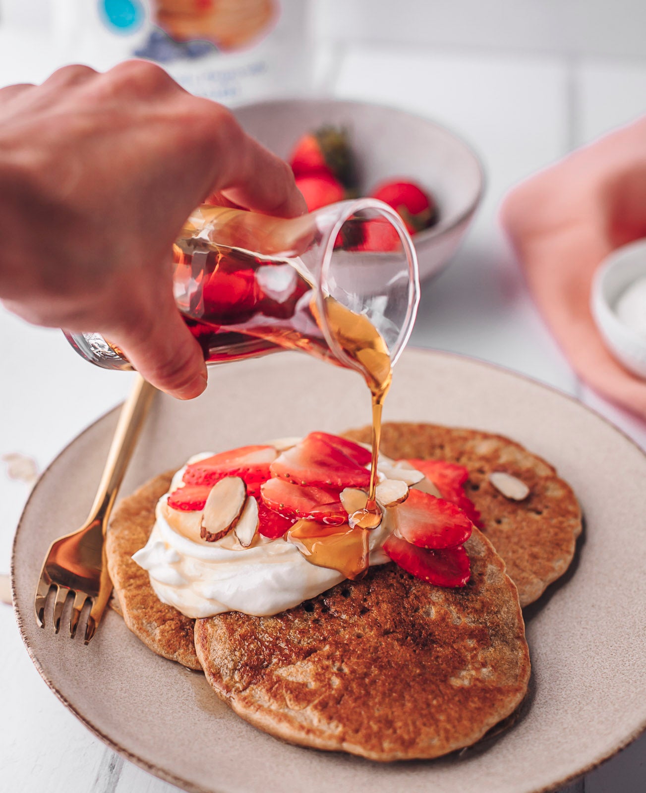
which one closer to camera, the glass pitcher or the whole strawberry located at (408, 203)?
The glass pitcher
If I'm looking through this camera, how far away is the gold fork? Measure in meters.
~0.458 m
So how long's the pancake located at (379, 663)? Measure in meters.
~0.109 m
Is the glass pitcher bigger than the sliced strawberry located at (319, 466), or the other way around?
The glass pitcher
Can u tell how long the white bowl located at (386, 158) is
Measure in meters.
~0.145 m
